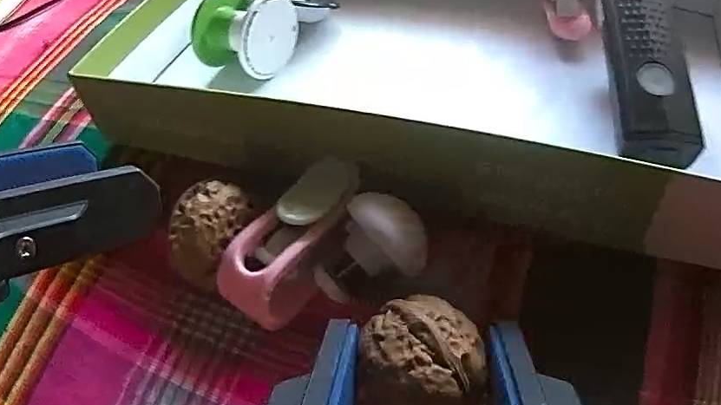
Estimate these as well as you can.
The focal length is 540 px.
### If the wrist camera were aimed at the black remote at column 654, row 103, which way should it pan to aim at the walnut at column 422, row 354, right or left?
left

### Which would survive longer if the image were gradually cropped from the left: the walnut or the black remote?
the black remote

